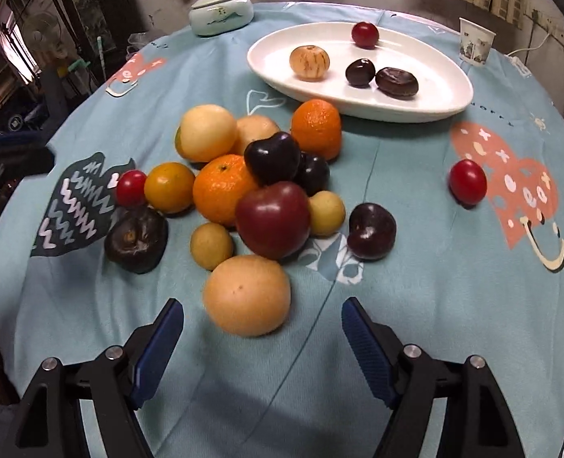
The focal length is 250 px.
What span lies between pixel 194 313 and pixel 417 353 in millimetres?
118

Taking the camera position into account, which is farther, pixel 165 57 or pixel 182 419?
pixel 165 57

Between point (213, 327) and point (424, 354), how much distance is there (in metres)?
0.11

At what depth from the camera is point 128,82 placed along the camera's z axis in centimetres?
31.3

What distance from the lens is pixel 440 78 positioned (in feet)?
0.70

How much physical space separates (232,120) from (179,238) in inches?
3.38

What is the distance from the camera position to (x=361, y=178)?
168 millimetres

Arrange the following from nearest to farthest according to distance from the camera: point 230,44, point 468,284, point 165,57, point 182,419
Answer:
point 182,419, point 468,284, point 230,44, point 165,57

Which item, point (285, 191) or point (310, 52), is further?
point (310, 52)

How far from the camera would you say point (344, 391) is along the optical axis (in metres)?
0.11

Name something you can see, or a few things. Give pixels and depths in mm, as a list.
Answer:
- pale orange fruit [247,294]: 110 mm
- lone red fruit [466,181]: 137 mm

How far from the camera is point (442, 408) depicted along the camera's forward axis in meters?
0.09

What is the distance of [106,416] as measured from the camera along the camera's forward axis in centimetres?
3.8

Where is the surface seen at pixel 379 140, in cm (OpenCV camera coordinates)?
(7.9, -7.1, 18.2)

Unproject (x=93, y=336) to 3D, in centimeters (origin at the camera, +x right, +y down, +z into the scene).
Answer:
(-13.3, 7.7, 12.8)

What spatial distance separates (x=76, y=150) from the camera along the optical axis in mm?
238

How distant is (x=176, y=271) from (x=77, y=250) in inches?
4.50

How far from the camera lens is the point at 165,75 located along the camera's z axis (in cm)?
29.6
